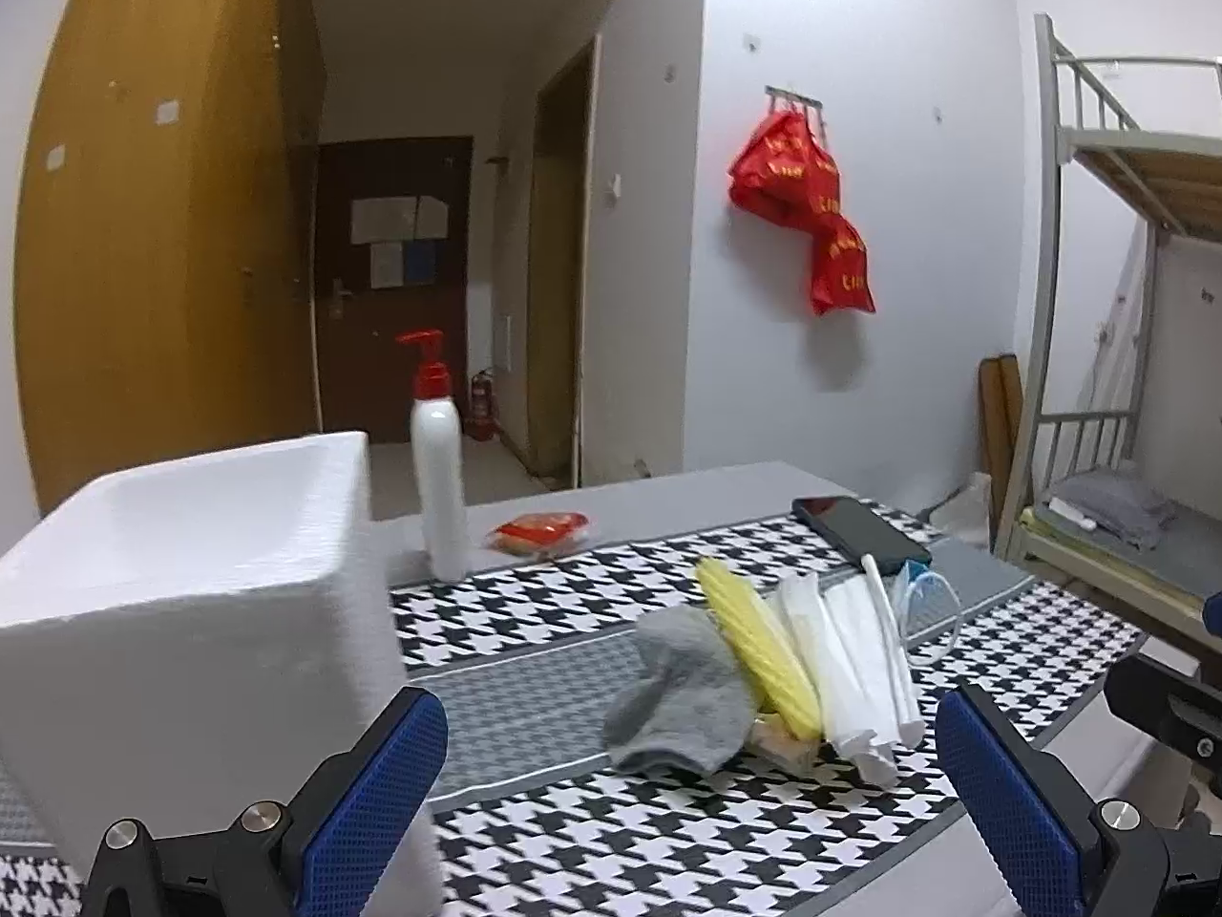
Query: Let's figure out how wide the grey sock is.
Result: 6.3 cm
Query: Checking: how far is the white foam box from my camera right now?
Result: 11.9 cm
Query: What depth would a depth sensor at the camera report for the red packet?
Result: 50.6 cm
